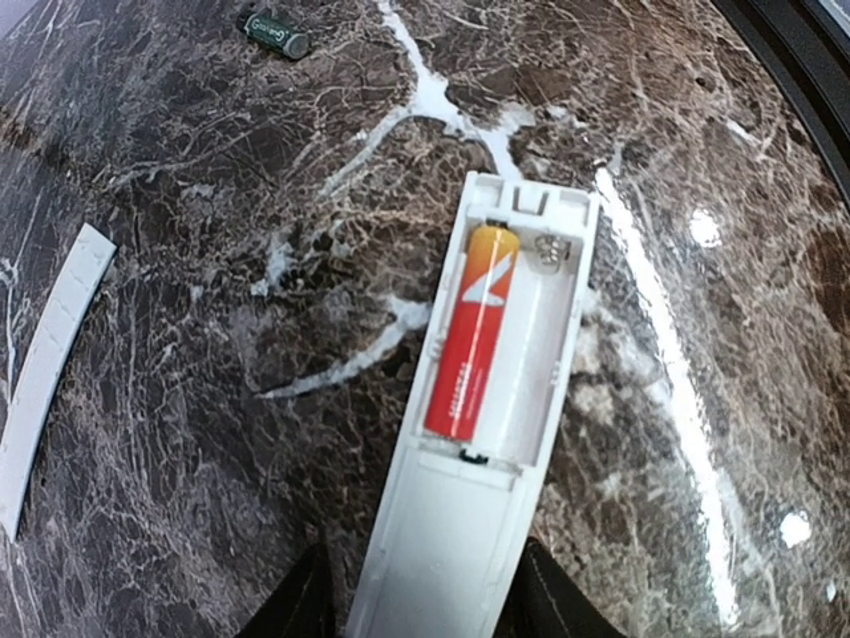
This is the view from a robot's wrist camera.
**Question:** Distance from camera: which is greater, the green battery located at (x=270, y=32) or the red battery located at (x=494, y=246)?
A) the red battery
B) the green battery
**Answer:** B

**Question:** Okay, and how long is the red battery located at (x=494, y=246)?
A) 0.042 meters
B) 0.079 meters
C) 0.149 meters
**Answer:** A

